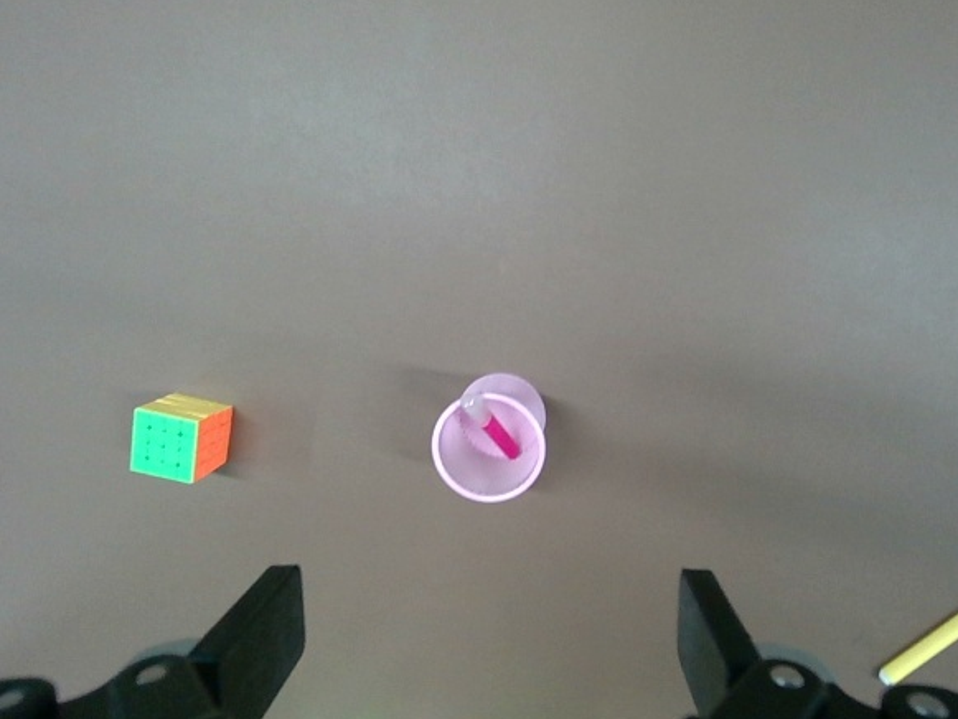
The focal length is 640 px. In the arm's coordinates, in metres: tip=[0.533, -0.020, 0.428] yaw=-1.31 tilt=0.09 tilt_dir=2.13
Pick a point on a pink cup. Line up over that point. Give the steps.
Pink cup: pixel (470, 462)
Spot straight below the gripper: (562, 380)
Gap right in the image ≈ -0.077 m
Gap up in the image ≈ -0.063 m
Image right, in the arm's axes = (cos(yaw), sin(yaw)) = (cos(-1.31), sin(-1.31)) = (0.258, -0.966)
Image up, in the arm's axes = (-sin(yaw), cos(yaw)) = (0.966, 0.258)
Move = gap right * image right + gap up * image up = -0.077 * (0.258, -0.966) + (-0.063) * (0.966, 0.258) = (-0.081, 0.058) m
Target = tip + move = (0.533, -0.020) + (-0.081, 0.058) = (0.452, 0.038) m
Length of the move = sqrt((-0.081)^2 + 0.058^2) = 0.100 m
Lined up already (within 0.02 m)? 0.100 >= 0.02, so no
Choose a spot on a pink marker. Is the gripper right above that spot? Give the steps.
Pink marker: pixel (474, 404)
Spot straight below the gripper: (562, 380)
Gap right in the image ≈ -0.073 m
Gap up in the image ≈ -0.013 m
Image right, in the arm's axes = (cos(yaw), sin(yaw)) = (cos(-1.31), sin(-1.31)) = (0.258, -0.966)
Image up, in the arm's axes = (-sin(yaw), cos(yaw)) = (0.966, 0.258)
Move = gap right * image right + gap up * image up = -0.073 * (0.258, -0.966) + (-0.013) * (0.966, 0.258) = (-0.031, 0.067) m
Target = tip + move = (0.533, -0.020) + (-0.031, 0.067) = (0.502, 0.047) m
Length of the move = sqrt((-0.031)^2 + 0.067^2) = 0.074 m
Lined up (within 0.02 m)? 0.074 >= 0.02, so no
